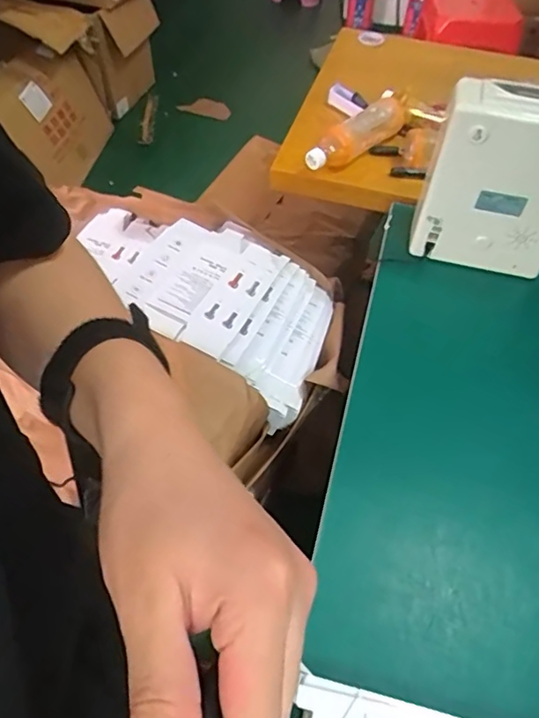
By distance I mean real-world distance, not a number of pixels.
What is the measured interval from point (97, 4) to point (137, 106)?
1.329ft

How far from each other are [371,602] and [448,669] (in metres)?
0.09

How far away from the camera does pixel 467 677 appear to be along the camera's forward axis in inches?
19.65

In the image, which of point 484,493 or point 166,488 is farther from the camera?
point 484,493

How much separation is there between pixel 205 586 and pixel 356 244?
126.0cm

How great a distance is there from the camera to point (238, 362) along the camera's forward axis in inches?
30.16

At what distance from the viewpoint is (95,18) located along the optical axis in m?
2.19

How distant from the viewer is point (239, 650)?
18.1 cm

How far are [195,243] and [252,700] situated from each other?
772mm

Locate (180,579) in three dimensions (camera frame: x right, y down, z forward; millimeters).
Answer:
(-31, 77, 192)

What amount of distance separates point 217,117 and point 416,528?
7.884 feet

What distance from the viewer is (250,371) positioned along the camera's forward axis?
2.523 ft

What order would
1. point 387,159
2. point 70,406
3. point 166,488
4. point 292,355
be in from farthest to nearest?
1. point 387,159
2. point 292,355
3. point 70,406
4. point 166,488

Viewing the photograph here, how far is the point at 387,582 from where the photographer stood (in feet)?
1.84

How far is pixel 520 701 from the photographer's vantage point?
0.48 metres

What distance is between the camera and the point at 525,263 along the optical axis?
30.93 inches

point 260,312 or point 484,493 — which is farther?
point 260,312

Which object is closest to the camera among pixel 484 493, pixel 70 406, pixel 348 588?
pixel 70 406

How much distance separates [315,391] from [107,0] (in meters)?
2.08

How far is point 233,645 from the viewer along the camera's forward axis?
0.18 meters

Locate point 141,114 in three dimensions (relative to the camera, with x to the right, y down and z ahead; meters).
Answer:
(-0.575, -1.097, 2.483)

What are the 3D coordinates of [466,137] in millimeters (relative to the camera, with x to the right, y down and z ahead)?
(238, -268, 669)

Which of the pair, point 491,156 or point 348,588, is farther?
point 491,156
